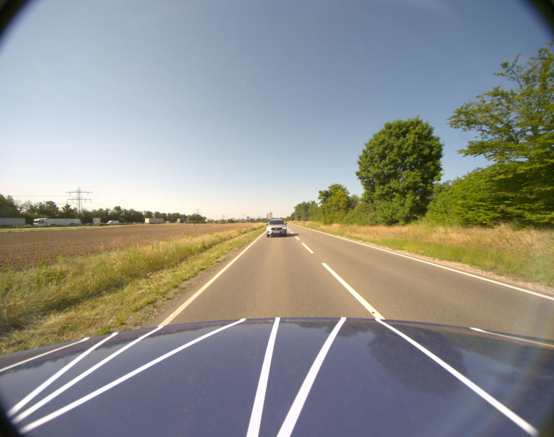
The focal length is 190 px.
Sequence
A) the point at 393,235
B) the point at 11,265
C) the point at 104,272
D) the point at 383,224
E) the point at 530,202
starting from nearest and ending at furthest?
1. the point at 104,272
2. the point at 530,202
3. the point at 11,265
4. the point at 393,235
5. the point at 383,224

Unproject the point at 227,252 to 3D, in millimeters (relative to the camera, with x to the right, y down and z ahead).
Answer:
(-2684, 1690, 10363)

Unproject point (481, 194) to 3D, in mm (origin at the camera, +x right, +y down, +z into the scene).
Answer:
(9561, -1238, 9145)

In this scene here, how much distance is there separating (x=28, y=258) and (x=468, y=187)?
78.7 feet

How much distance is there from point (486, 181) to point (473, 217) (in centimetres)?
225

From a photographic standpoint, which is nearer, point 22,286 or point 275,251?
point 22,286

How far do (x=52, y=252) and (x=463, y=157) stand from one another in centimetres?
2341

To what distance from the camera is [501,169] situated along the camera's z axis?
7.22 metres

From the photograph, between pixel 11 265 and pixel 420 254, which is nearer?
pixel 420 254

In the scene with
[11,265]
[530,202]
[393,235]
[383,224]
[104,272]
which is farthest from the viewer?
[383,224]

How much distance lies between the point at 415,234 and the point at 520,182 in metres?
5.06

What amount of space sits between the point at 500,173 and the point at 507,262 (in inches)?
164

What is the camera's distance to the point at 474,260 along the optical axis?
631 cm

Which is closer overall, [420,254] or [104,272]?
[104,272]

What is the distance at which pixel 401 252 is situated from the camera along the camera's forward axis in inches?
364

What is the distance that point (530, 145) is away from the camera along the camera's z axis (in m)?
6.92

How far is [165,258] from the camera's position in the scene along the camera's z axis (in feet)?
26.2

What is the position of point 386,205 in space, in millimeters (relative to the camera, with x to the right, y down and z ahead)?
(8503, -1173, 15270)

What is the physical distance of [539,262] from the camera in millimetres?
5949

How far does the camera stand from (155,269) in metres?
6.85

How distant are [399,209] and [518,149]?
758 cm

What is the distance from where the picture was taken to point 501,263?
5960 mm

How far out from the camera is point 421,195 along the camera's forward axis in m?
14.3
